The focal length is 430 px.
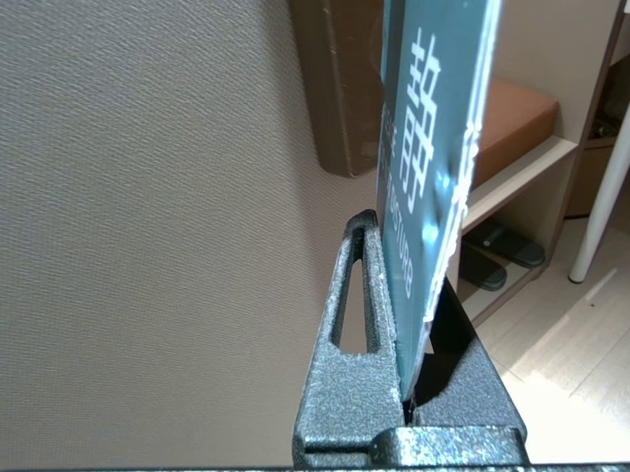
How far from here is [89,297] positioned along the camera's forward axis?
0.168 meters

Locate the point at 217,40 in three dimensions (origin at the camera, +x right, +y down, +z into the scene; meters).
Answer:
(-0.031, -0.063, 0.141)

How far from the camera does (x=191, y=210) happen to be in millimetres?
170

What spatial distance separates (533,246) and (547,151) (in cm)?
32.2

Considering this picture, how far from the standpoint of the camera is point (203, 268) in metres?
0.189

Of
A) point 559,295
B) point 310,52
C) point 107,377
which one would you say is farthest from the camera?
point 559,295

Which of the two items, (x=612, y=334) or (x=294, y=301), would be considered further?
(x=612, y=334)

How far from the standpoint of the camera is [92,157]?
0.141 m

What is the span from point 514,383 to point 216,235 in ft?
3.196

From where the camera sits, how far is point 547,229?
104.9 centimetres

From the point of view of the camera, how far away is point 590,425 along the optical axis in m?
0.857

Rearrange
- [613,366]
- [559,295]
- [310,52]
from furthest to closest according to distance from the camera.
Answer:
[559,295] → [613,366] → [310,52]

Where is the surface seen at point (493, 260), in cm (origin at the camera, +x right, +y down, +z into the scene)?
(46.5, 6.5, 109.0)

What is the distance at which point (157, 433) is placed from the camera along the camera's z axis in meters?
0.232

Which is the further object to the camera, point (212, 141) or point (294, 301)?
point (294, 301)

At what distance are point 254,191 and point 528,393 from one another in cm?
98.2

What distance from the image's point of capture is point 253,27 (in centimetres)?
14.5

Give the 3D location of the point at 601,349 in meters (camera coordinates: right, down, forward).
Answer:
(0.682, 0.270, 0.968)

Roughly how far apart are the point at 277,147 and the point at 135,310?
0.090m

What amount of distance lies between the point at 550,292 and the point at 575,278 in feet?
0.247

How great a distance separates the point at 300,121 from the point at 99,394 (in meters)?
0.151

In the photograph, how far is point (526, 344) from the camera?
1013 millimetres

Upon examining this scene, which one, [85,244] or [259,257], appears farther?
[259,257]
